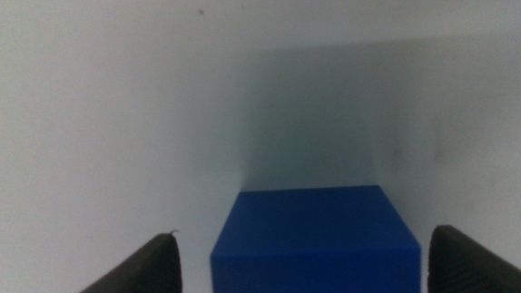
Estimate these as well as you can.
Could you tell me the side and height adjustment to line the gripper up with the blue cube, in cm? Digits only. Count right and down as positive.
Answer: (+0.3, -1.0)
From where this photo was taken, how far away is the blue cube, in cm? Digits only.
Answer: 10.6
